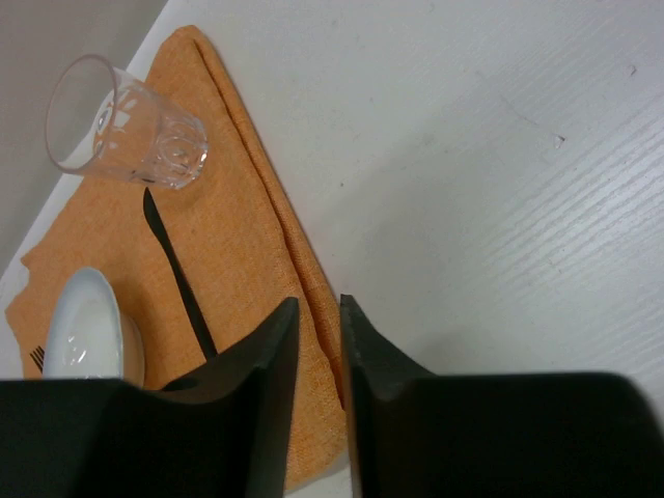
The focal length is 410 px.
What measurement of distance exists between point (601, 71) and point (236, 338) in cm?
25.7

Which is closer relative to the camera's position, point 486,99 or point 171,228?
point 486,99

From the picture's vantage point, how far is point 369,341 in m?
0.098

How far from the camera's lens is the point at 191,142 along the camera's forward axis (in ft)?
1.070

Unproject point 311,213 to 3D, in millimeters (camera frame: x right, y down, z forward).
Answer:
(-15, -26, 270)

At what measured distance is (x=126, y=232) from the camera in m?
0.389

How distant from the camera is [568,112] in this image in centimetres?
18.6

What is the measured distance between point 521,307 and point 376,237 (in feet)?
0.286

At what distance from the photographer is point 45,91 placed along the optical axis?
47.0 cm

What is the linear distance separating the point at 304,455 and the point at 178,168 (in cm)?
23.3

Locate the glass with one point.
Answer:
(130,125)

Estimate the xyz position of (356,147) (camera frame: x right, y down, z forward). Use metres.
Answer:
(0.014, -0.065, 0.255)

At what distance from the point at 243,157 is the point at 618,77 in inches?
8.60

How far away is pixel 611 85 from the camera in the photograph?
6.96 inches

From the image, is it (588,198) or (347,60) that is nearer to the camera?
(588,198)

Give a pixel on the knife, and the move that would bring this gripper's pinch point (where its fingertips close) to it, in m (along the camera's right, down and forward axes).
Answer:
(176, 270), offset (-0.124, -0.004, 0.186)

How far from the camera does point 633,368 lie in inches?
6.33

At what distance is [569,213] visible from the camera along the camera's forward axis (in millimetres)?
181
